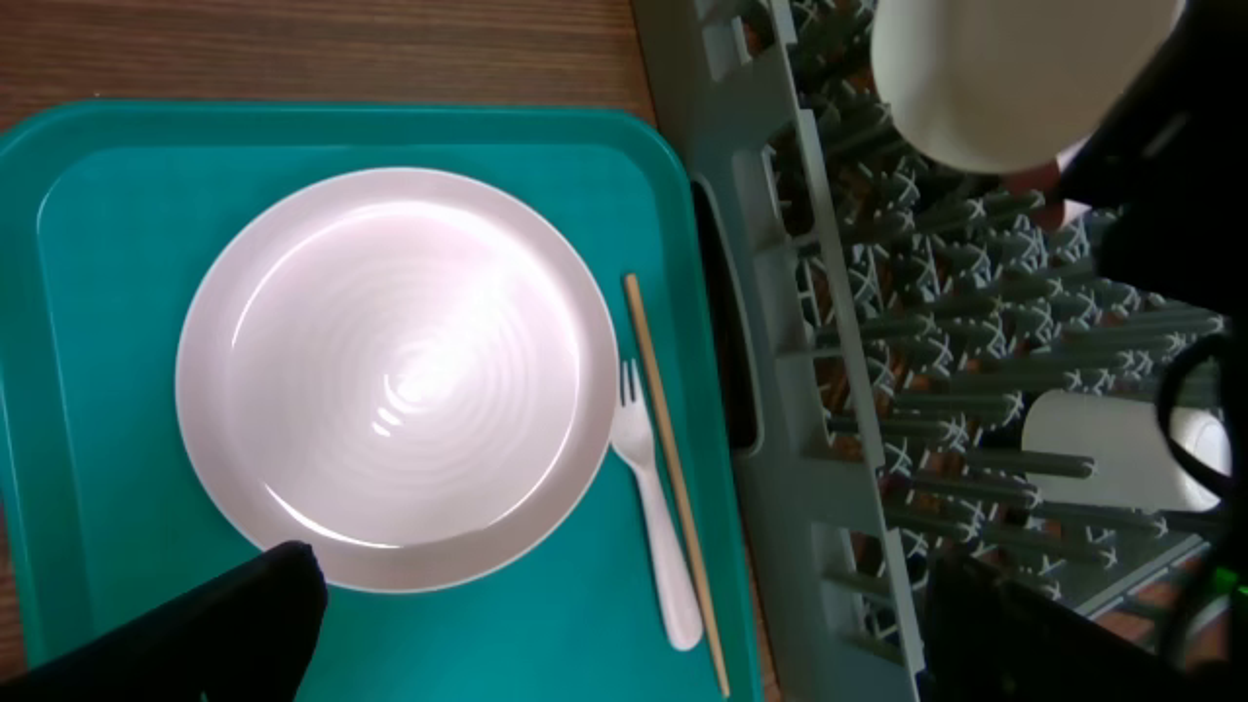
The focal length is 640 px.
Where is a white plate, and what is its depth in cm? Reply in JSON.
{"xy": [400, 361], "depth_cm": 29.0}
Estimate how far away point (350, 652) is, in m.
0.279
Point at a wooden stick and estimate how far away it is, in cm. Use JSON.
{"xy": [630, 279], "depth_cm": 33.9}
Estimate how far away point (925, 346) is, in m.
0.392
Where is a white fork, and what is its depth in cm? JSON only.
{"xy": [630, 428], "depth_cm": 33.0}
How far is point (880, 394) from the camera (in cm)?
39.4
